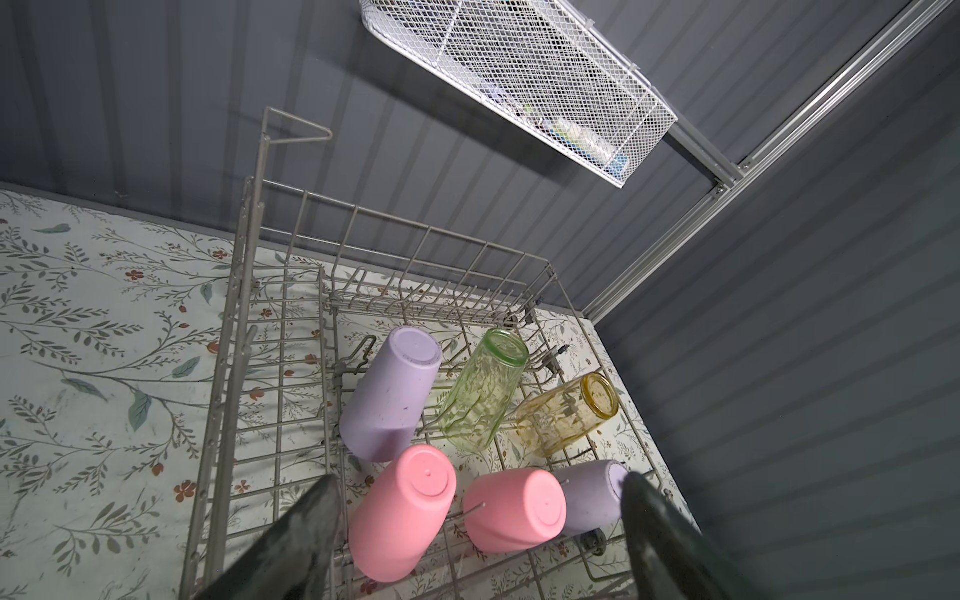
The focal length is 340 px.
The horizontal offset in the image from the tool tip to the pink plastic tumbler near (401, 513) is 6.6 cm left.
The approach-axis offset between the TCP and the pink cup near (521, 519) is 14.4 cm.
From the hand's current position, the lilac plastic tumbler near (385, 407) is to the left.
In the gripper's forward direction, the gap from the tips to the lilac plastic tumbler near (385, 407) measures 19.6 cm.
Horizontally, the pink cup near (521, 519) is offset from the gripper to the right.
In the camera picture, the jaws need to travel toward the pink cup near (521, 519) by going down.
The fingertips would draw even with the pink plastic tumbler near (401, 513) after a forward move of 11.3 cm.
